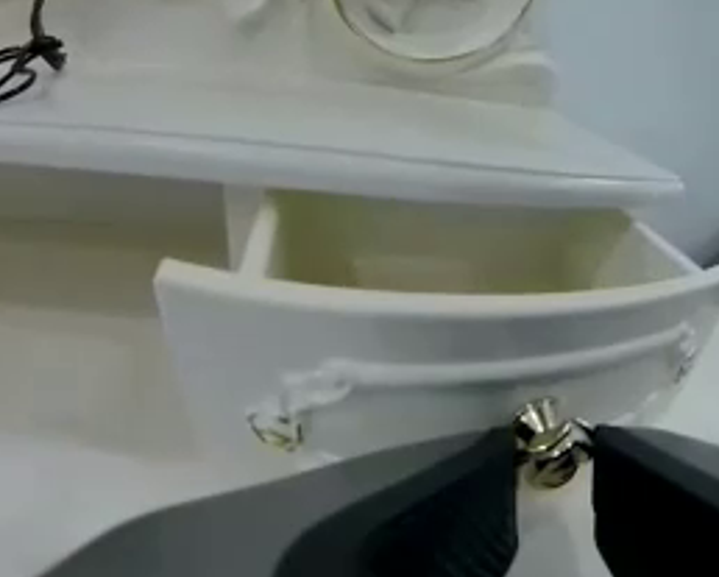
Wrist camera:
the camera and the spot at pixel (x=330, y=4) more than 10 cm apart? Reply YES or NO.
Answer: YES.
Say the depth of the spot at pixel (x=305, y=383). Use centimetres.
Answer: Somewhere near 11.7 cm.
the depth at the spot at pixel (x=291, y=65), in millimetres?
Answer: That's 224 mm.
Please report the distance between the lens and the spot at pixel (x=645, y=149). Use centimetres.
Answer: 28.7 cm.
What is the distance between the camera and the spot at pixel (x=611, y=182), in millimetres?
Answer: Around 130 mm.
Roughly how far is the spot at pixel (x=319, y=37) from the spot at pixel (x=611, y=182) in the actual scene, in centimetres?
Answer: Roughly 17.3 cm in a straight line.
